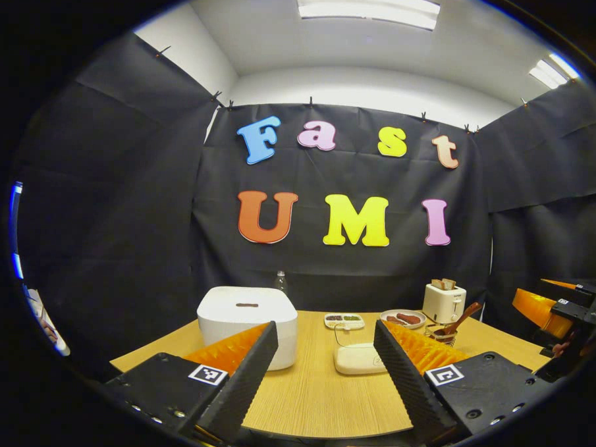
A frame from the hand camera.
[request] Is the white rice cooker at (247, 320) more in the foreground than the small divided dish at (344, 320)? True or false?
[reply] true
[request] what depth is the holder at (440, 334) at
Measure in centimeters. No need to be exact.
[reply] 40 cm, roughly.
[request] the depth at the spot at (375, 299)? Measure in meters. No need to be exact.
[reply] About 0.96 m.
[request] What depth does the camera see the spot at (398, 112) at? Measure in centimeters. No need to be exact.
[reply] Depth: 118 cm.
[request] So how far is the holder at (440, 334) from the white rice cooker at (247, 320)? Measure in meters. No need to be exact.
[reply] My estimate is 0.51 m.
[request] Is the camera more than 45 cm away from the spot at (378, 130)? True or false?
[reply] true
